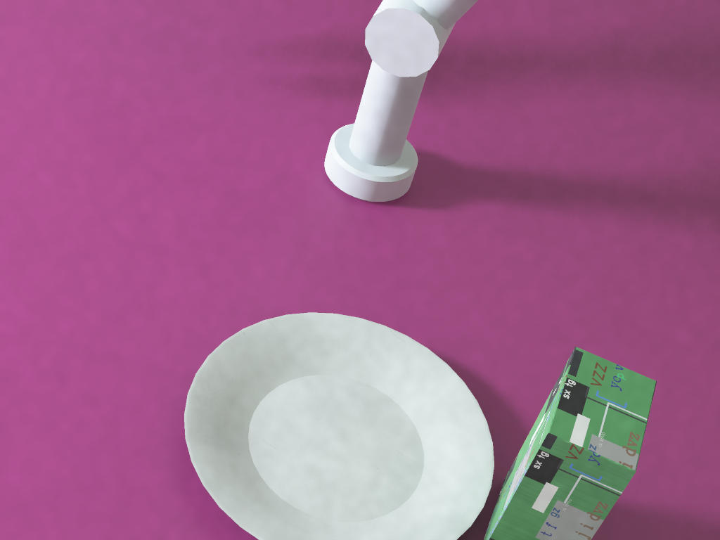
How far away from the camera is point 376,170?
3.922 feet

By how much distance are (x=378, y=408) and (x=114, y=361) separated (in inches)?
9.01

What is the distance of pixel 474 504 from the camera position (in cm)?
94.3

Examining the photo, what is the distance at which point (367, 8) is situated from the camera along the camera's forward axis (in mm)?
1475

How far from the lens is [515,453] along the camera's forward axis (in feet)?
3.345

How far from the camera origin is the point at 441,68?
55.81 inches

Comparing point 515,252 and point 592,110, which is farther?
point 592,110

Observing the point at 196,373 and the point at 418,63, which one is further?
the point at 418,63

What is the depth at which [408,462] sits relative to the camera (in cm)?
98.2

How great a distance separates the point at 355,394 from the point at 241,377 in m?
0.101

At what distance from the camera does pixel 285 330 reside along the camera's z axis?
3.390 ft

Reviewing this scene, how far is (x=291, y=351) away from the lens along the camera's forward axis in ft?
3.375

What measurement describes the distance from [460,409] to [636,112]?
1.935ft

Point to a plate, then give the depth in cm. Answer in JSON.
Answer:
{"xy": [337, 433], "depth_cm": 98.6}

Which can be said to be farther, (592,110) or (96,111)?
(592,110)

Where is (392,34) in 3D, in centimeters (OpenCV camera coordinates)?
(3.0, -21.7, 108.2)

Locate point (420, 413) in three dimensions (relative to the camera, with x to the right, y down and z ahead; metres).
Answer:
(0.052, 0.125, 1.018)

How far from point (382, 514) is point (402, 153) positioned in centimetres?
42.7
